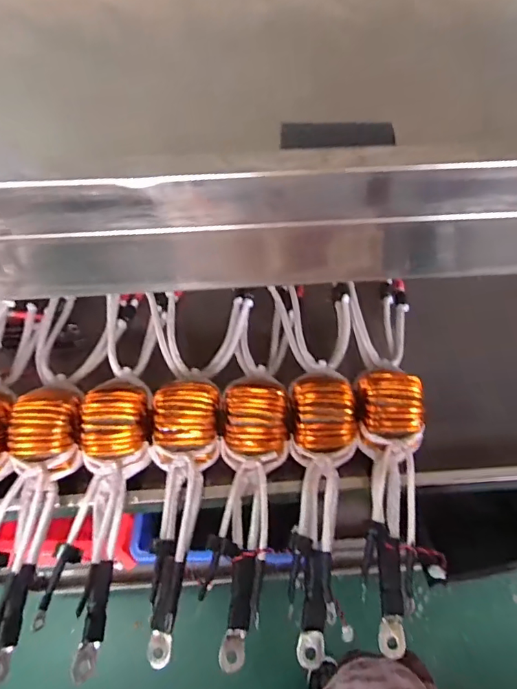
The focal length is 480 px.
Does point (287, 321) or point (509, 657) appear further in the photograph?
point (509, 657)

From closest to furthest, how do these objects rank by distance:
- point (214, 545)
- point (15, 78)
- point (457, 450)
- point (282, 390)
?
point (15, 78) → point (214, 545) → point (282, 390) → point (457, 450)

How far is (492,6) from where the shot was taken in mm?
246

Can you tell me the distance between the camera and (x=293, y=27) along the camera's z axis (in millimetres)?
256

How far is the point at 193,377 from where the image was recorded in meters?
0.521

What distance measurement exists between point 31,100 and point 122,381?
33.2cm

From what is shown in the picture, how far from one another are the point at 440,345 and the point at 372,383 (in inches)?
12.57

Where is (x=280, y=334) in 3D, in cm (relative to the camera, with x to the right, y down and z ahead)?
(2.7, -1.2, 57.7)

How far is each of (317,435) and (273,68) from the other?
1.153 feet

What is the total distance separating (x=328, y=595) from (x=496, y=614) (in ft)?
3.696

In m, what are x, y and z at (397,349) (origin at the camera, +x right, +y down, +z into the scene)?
(0.164, 0.006, 0.569)

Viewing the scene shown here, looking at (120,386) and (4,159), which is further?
(120,386)

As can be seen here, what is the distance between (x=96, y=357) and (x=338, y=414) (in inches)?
10.90

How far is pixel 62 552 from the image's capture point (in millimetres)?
430

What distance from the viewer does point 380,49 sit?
239mm

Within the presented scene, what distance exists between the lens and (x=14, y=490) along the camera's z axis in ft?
1.504

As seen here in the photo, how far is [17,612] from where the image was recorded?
1.426 ft

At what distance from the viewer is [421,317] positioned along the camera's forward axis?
0.780 metres

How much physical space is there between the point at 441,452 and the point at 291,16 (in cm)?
62.5

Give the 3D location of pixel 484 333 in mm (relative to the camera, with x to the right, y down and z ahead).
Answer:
(349, -18, 743)

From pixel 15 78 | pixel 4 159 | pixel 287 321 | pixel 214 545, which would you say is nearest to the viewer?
pixel 4 159

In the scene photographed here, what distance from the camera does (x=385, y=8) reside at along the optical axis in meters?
0.261
